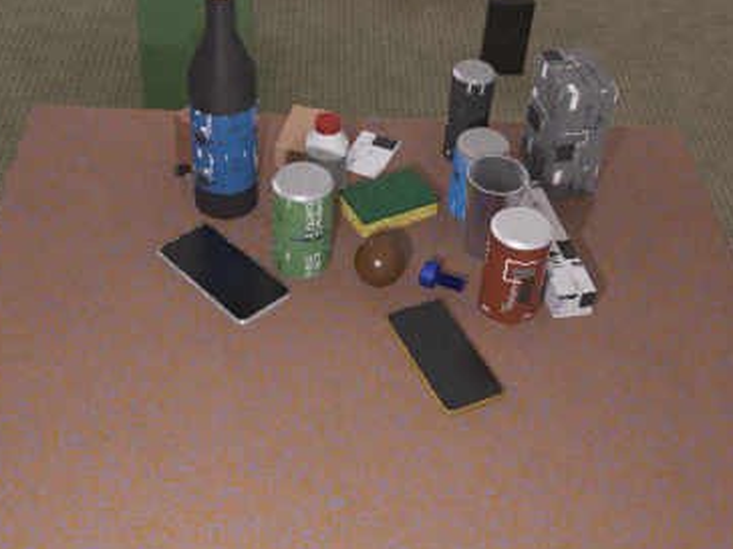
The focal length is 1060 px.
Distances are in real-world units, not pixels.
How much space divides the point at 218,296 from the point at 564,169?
448 millimetres

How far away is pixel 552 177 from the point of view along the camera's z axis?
1.288m

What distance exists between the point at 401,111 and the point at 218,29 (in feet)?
5.247

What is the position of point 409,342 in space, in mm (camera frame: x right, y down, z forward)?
(46, 72, 1123)

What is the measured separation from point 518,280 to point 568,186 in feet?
0.816

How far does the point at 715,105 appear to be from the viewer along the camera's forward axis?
9.111ft

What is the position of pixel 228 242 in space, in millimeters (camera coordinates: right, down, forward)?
(-158, -37, 1218)

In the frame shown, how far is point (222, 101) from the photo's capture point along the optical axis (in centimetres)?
113.9

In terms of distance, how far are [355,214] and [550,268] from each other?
237mm

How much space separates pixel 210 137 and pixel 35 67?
1.731 m

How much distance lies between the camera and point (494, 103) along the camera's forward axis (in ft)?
8.935

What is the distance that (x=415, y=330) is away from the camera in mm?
1135

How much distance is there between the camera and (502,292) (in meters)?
1.123

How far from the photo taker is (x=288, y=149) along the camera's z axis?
1.310 m

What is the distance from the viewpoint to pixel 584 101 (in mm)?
1215

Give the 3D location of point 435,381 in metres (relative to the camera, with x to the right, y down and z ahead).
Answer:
(0.071, 0.108, 1.087)

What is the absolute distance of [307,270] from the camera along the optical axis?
117.9cm

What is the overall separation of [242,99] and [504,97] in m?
1.696
